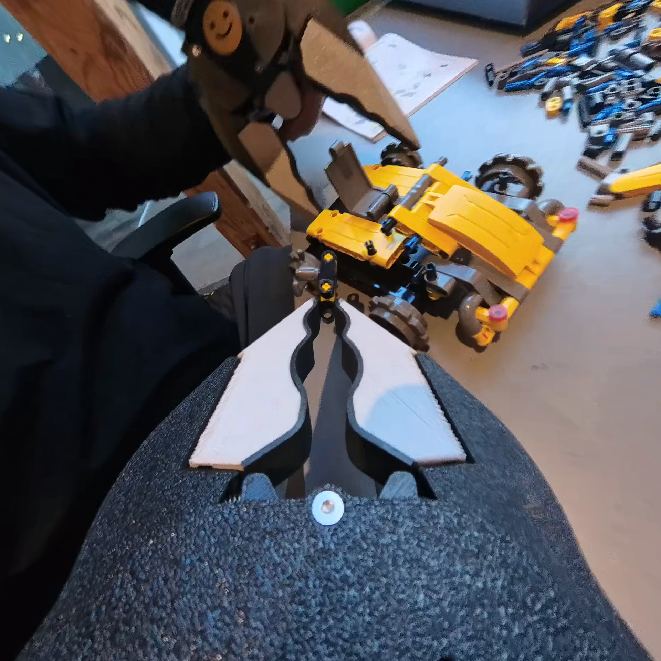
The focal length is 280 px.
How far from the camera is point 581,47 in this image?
217mm

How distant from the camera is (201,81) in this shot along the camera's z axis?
189 mm

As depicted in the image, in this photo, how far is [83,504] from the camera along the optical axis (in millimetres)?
194

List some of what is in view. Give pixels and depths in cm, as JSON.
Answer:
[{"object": "instruction booklet", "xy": [411, 71], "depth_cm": 31.6}, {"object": "car", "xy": [483, 221], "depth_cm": 13.2}, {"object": "chair armrest", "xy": [171, 221], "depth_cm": 43.1}, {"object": "black sleeve", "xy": [125, 143], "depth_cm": 30.3}]

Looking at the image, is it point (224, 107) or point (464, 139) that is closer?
point (224, 107)

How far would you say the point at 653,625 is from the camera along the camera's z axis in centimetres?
9.3

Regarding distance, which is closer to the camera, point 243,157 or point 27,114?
point 243,157

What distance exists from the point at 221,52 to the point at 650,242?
0.276 metres

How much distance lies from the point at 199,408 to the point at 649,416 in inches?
6.89

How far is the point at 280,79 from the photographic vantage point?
193mm

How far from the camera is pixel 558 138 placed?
198 mm

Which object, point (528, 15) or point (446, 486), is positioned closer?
point (446, 486)

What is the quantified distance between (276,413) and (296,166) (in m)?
0.207

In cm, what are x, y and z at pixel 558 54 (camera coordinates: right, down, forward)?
(18.5, -22.4, 22.5)

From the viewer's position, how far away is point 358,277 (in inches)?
7.42

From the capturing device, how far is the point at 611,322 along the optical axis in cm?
13.7

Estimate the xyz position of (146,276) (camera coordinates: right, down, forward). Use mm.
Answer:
(-200, -59, 301)

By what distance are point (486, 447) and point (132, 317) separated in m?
0.285
